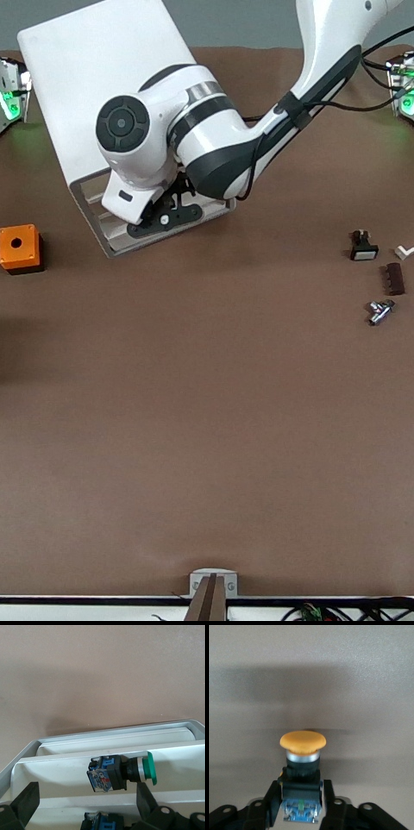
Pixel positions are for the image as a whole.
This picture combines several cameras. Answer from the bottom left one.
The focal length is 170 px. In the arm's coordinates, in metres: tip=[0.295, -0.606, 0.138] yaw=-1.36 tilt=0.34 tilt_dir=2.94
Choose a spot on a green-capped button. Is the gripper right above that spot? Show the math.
Green-capped button: at (129, 771)
Where the gripper would land: (88, 791)
Gap right in the picture: about 0.041 m
Gap up in the picture: about 0.006 m
Picture right, in the arm's axes = (cos(yaw), sin(yaw)) = (cos(-1.36), sin(-1.36)) = (0.209, -0.978)
Picture up, in the arm's axes = (-sin(yaw), cos(yaw)) = (0.978, 0.209)
Move = gap right * picture right + gap up * picture up = 0.041 * (0.209, -0.978) + 0.006 * (0.978, 0.209) = (0.014, -0.039) m
Goal = tip + move = (0.295, -0.606) + (0.014, -0.039) = (0.309, -0.645) m
Distance to move = sqrt(0.014^2 + (-0.039)^2) = 0.041 m
Lined up (within 0.02 m)? 0.041 >= 0.02, so no
